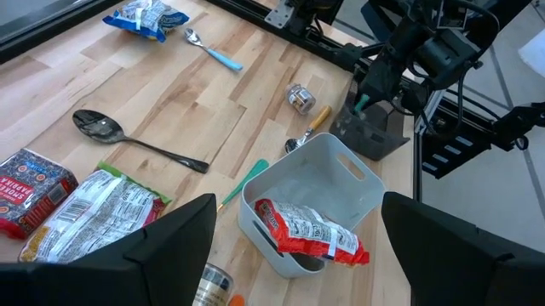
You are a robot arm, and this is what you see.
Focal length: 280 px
Am I, at my fingertips, closer than 800 mm to the black spoon located at [97, 126]? Return JSON. -> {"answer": true}
Say how far the tool tip is from the pale grey bin located at [309, 179]. Use millimeters. Return JSON. -> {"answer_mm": 366}
Question for the scene: gripper goes 89 mm ahead in its facing direction — is the red ramen packet located at [307, 235] still beyond it? Return JSON. -> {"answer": true}
In the wrist camera image, what side-to-side and up-down translation aligns the tool tip with the red ramen packet located at [307, 235]? Use millimeters. Return JSON. Use signs: + is right and up. -> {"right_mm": 25, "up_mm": -130}
which way to nudge the arm for the dark holder located at [368, 134], left or right
Return JSON. -> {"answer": "right"}
Tool tip moves 300 mm along its heading. Still short of the dark holder located at [368, 134] afterwards? Return JSON. -> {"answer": true}
